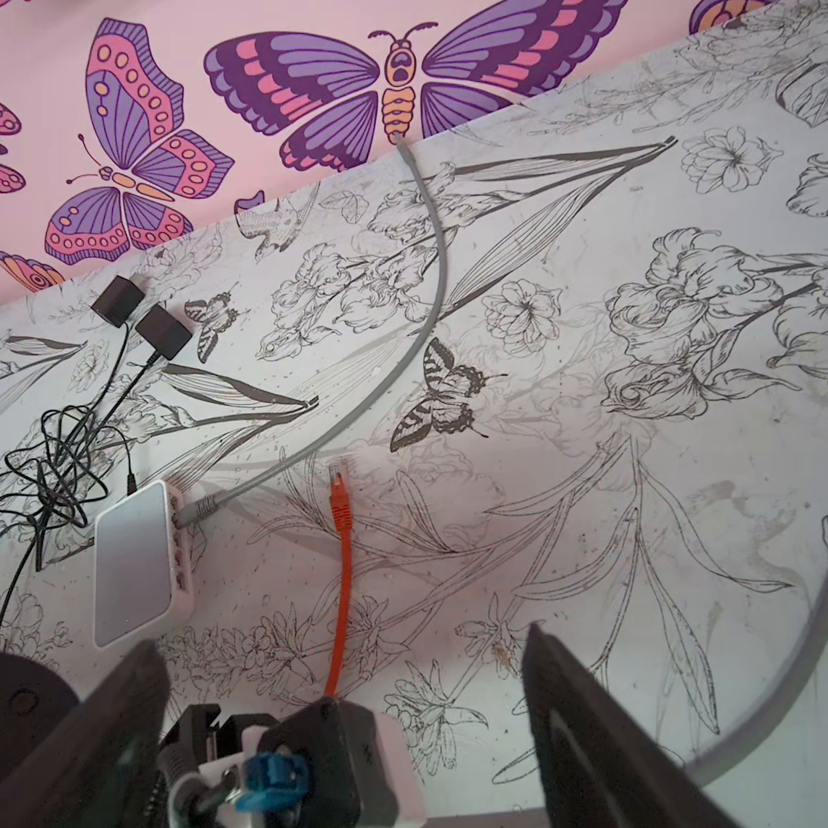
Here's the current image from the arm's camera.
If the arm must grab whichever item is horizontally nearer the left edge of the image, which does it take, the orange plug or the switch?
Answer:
the switch
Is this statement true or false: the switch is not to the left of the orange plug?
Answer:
false
